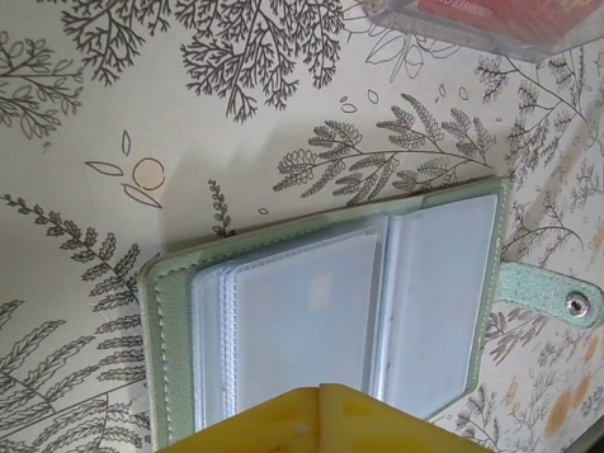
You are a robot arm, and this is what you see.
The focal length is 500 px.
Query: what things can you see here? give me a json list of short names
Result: ["green card holder with clear sleeves", "clear plastic box with a red label", "plant-patterned tablecloth", "yellow gripper fingers"]
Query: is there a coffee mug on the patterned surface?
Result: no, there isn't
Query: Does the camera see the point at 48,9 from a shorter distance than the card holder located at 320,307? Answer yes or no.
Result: Yes
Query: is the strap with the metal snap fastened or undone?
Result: undone
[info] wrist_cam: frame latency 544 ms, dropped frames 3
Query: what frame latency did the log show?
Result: 544 ms
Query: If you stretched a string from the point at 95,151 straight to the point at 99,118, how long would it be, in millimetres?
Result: Around 7 mm
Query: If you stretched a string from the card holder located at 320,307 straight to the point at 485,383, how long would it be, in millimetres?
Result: Around 161 mm
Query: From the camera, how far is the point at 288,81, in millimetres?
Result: Around 127 mm
